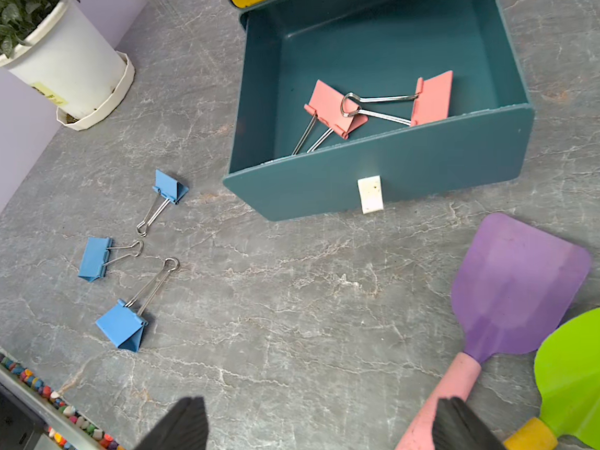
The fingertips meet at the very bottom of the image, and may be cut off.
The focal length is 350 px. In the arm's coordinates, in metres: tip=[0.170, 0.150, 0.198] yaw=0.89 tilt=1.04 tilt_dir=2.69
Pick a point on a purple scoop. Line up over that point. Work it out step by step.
Purple scoop: pixel (524, 271)
Spot straight below the gripper: (406, 434)
Gap right in the picture: about 0.094 m
Gap up in the picture: about 0.095 m
Picture right, in the arm's axes = (cos(yaw), sin(yaw)) = (cos(0.89), sin(0.89)) = (0.629, 0.777)
Picture up, in the arm's axes = (-sin(yaw), cos(yaw)) = (-0.777, 0.629)
Move = gap right * picture right + gap up * picture up = 0.094 * (0.629, 0.777) + 0.095 * (-0.777, 0.629) = (-0.015, 0.133) m
Target = tip + move = (0.170, 0.150) + (-0.015, 0.133) = (0.155, 0.283) m
Distance to move = sqrt((-0.015)^2 + 0.133^2) = 0.134 m
Lined up already (within 0.02 m)? 0.134 >= 0.02, so no
